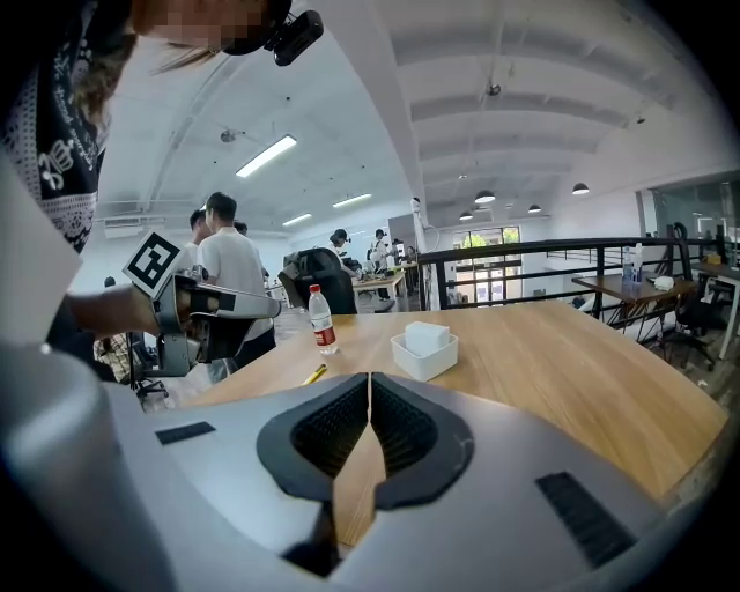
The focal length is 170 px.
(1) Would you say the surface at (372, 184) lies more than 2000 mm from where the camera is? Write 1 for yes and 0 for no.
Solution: 1
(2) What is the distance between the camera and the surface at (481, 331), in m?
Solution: 0.51 m.
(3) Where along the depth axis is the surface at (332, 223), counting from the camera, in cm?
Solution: Close to 577 cm.
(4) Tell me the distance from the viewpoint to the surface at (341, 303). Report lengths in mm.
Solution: Estimated at 1024 mm.
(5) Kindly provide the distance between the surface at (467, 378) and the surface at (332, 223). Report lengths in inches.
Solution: Approximately 244 in.
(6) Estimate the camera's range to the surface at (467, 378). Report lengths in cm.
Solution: Roughly 33 cm.
